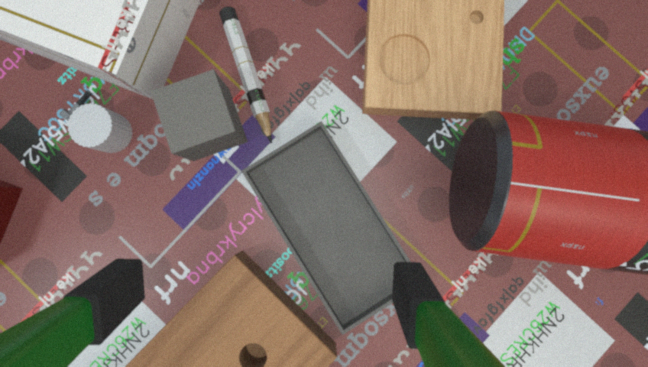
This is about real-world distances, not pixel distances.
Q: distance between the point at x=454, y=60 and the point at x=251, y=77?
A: 12.1 cm
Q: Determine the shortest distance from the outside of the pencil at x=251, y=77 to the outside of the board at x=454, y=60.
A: 5.7 cm
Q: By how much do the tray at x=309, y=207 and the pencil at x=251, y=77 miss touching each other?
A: 0.6 cm
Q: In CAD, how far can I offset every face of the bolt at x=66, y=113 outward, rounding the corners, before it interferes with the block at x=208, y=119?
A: 5.0 cm
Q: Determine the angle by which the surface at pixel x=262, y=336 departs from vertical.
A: 90°
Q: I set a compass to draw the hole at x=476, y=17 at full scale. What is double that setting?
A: 0.8 cm
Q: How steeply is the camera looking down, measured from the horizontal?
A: 87°
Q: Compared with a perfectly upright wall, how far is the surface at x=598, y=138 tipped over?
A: 50°
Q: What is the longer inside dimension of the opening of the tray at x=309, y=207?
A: 10.9 cm
